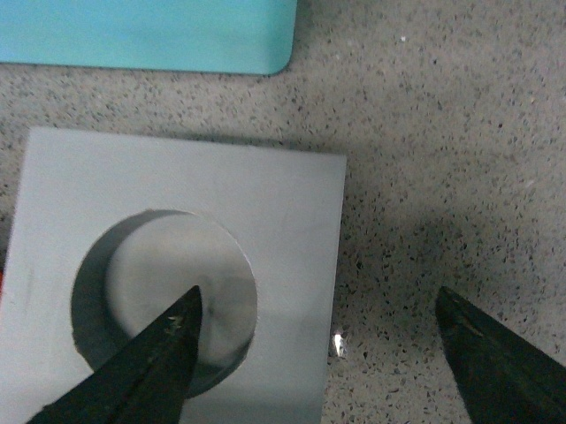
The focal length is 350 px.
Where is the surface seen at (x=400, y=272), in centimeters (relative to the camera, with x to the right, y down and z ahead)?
(5.6, 2.7, 17.0)

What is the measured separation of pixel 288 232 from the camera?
93 millimetres

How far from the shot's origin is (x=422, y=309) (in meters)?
0.169

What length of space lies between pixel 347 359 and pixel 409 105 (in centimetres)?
12.9

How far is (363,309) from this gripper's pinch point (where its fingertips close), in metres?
0.079

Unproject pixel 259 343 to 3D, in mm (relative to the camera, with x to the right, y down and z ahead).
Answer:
(-6, 33, 91)

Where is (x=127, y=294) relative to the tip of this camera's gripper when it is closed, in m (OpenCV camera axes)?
(-0.054, 0.001, 0.003)

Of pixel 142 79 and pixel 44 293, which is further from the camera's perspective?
pixel 142 79

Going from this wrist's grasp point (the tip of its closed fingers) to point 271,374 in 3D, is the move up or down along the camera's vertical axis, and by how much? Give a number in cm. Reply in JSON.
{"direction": "down", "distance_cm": 1.8}

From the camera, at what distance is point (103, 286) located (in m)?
0.102

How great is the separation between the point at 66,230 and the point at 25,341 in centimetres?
3.1

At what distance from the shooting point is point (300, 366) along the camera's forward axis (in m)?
0.090

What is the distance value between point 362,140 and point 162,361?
14.0cm

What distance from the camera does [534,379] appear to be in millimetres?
66

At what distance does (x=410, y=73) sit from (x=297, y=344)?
15.2cm

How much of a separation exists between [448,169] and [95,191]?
0.156m

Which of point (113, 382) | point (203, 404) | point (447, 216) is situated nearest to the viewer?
point (113, 382)

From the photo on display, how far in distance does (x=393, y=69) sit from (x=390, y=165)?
5.1 centimetres

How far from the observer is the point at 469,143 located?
0.576 ft

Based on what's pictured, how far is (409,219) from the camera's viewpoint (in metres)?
0.173

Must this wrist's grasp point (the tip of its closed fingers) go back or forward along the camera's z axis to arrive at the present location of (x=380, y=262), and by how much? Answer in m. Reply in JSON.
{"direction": "forward", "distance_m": 0.071}

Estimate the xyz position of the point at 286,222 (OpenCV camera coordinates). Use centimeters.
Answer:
(0.1, 0.2, 9.4)

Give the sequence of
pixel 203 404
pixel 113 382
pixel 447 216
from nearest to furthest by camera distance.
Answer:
1. pixel 113 382
2. pixel 203 404
3. pixel 447 216

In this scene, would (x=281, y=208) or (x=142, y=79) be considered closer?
(x=281, y=208)

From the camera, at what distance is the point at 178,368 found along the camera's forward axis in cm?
8.2

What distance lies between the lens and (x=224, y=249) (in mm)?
101
